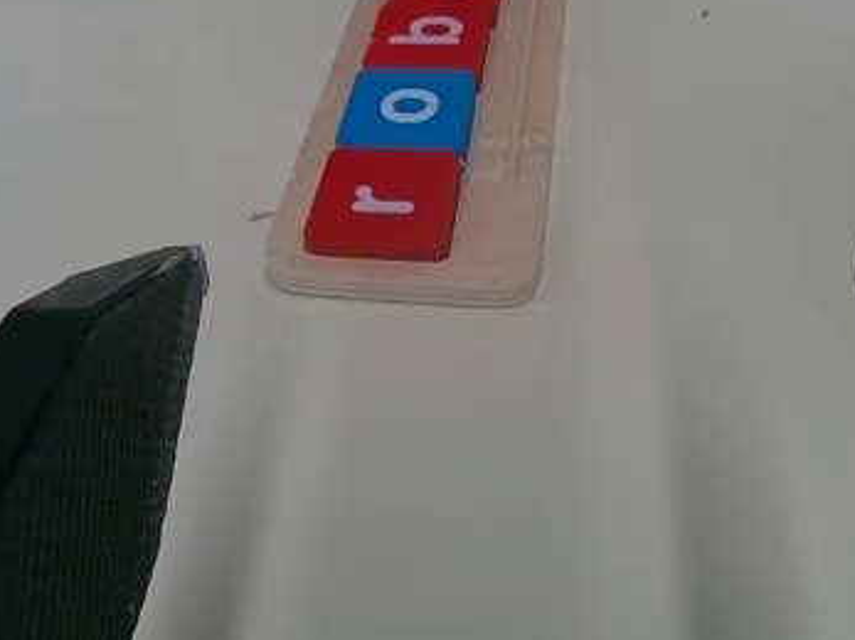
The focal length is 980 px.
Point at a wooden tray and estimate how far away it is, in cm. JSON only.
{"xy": [498, 237], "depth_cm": 21.1}
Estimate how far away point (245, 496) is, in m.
0.173
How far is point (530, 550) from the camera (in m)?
0.162
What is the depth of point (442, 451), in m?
0.177
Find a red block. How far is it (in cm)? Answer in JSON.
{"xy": [385, 205], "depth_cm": 21.3}
